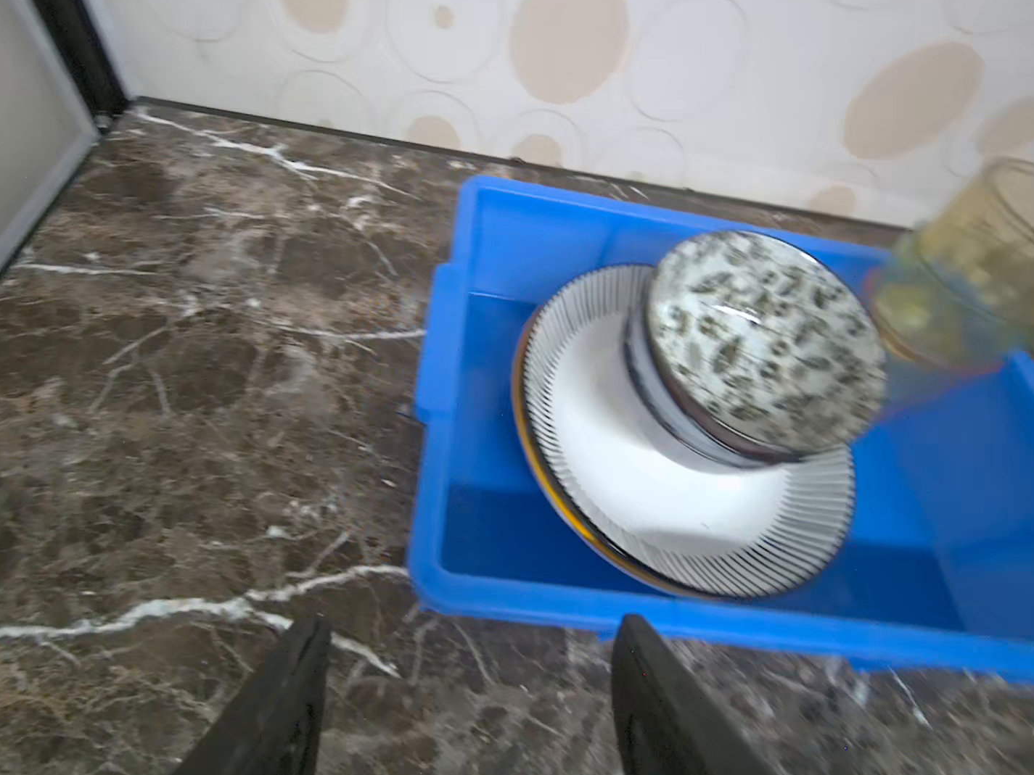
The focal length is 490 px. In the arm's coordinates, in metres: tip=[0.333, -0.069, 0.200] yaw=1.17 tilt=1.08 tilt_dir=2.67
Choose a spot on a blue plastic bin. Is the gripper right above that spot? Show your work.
Blue plastic bin: at (993, 569)
Going straight down, the gripper lands at: (414, 702)
Error right in the image ≈ 0.343 m
Error up in the image ≈ 0.060 m
Image right, in the arm's axes = (cos(yaw), sin(yaw)) = (cos(1.17), sin(1.17)) = (0.390, 0.921)
Image up, in the arm's axes = (-sin(yaw), cos(yaw)) = (-0.921, 0.390)
Move = error right × image right + error up × image up = 0.343 × (0.390, 0.921) + 0.060 × (-0.921, 0.390) = (0.079, 0.339) m
Goal = tip + move = (0.333, -0.069) + (0.079, 0.339) = (0.412, 0.270) m
Distance to move = √(0.079² + 0.339²) = 0.348 m
Lined up (within 0.02 m)? 0.348 ≥ 0.02, so no
